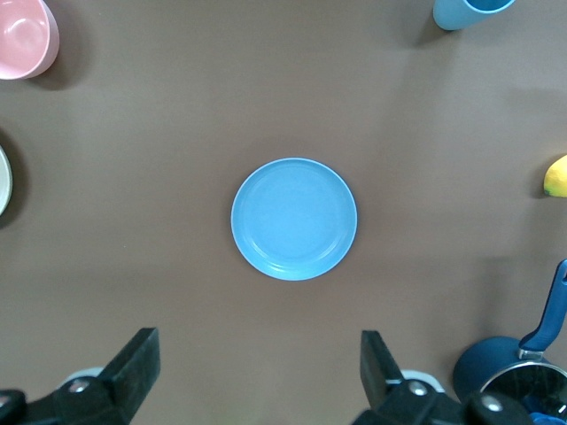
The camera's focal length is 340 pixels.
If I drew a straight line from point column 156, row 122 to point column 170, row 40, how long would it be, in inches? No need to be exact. Close to 5 in.
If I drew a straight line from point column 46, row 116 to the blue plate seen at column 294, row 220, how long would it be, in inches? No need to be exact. Close to 17 in.
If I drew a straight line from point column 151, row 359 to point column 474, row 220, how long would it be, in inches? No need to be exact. Close to 22 in.
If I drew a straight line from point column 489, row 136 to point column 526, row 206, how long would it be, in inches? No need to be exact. Close to 5 in.
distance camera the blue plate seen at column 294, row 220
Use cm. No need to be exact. It's roughly 56 cm from the lens.
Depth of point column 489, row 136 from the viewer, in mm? Point column 489, row 136 sits about 532 mm away.
